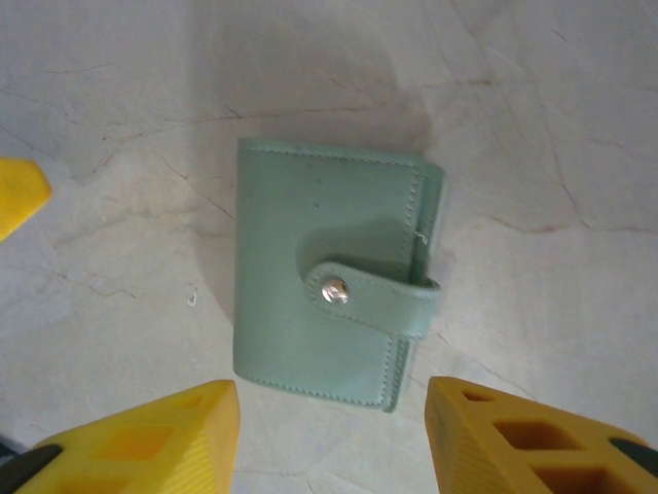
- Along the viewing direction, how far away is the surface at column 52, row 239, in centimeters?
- The camera is 22.6 centimeters from the surface at column 52, row 239.
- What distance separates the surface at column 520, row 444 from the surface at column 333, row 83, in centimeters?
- Around 12.9 centimeters, point to point.
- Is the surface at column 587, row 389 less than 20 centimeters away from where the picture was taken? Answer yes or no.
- yes
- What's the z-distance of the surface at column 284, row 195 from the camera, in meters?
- Maybe 0.150 meters.
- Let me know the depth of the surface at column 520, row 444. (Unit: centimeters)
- About 7.2 centimeters.
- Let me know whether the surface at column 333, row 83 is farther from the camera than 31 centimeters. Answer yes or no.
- no
